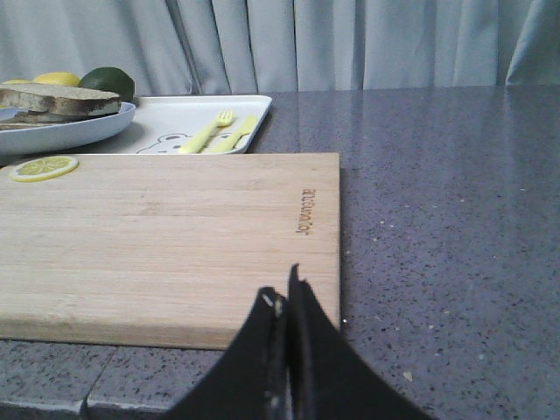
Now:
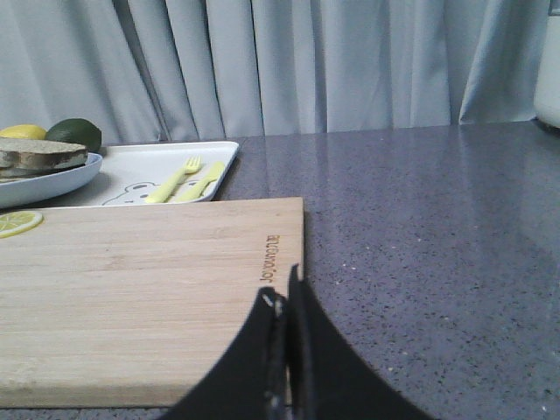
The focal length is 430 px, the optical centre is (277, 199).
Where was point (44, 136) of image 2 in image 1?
[78, 84]
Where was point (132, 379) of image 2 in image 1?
[170, 319]
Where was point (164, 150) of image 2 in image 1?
[197, 102]
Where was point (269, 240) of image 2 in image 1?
[304, 193]
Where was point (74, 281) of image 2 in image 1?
[111, 224]
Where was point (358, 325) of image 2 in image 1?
[396, 282]
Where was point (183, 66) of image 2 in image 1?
[217, 16]
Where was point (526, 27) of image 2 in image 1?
out of view
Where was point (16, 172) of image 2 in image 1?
[51, 118]
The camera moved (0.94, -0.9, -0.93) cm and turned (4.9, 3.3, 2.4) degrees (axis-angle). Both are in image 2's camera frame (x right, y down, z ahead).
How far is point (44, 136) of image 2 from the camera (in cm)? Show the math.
Match in image 1: (78, 84)
Lens distortion: small
With the camera's turn undone = (78, 84) rotated by (-4.9, -3.3, -2.4) degrees = (47, 129)
Shift in y = 129 - 136 = -7 px, too small to triangulate
Estimated depth ≈ 66.2 cm
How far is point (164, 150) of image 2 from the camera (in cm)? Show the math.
Match in image 1: (197, 102)
Lens distortion: small
With the camera's turn undone = (197, 102) rotated by (-4.9, -3.3, -2.4) degrees = (169, 143)
Shift in y = 143 - 150 = -7 px, too small to triangulate
Estimated depth ≈ 69.5 cm
